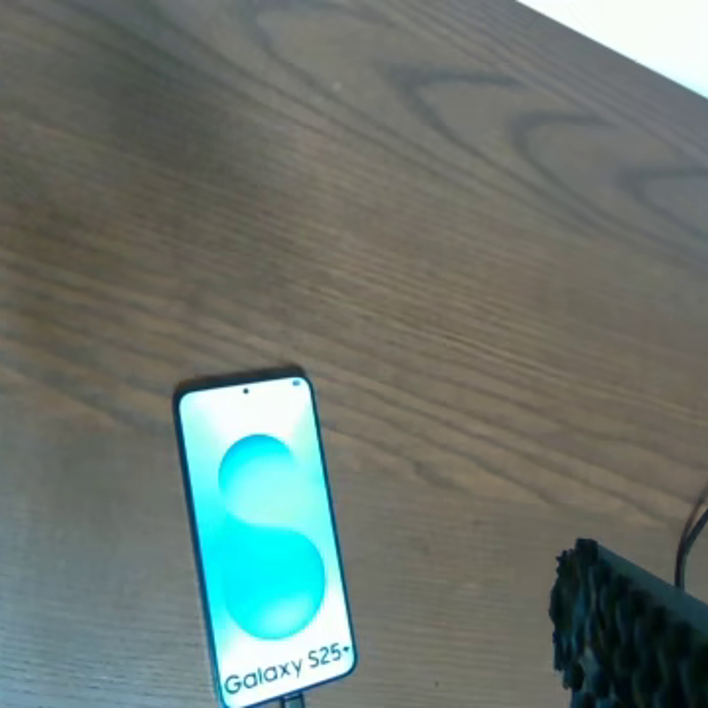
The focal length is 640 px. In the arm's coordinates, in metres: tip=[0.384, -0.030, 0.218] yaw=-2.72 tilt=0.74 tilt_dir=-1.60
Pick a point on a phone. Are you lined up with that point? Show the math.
Phone: at (246, 415)
Spot straight below the gripper: (79, 511)
Offset right in the image ≈ 0.078 m
Offset up in the image ≈ 0.048 m
Image right, in the arm's axes = (cos(yaw), sin(yaw)) = (cos(-2.72), sin(-2.72)) = (-0.912, -0.409)
Image up, in the arm's axes = (-sin(yaw), cos(yaw)) = (0.409, -0.912)
Move = offset right * image right + offset up * image up = 0.078 * (-0.912, -0.409) + 0.048 * (0.409, -0.912) = (-0.052, -0.076) m
New position = tip + move = (0.384, -0.030) + (-0.052, -0.076) = (0.332, -0.106) m
Length of the move = sqrt((-0.052)^2 + (-0.076)^2) = 0.092 m
Lined up (within 0.02 m)? 0.092 >= 0.02, so no
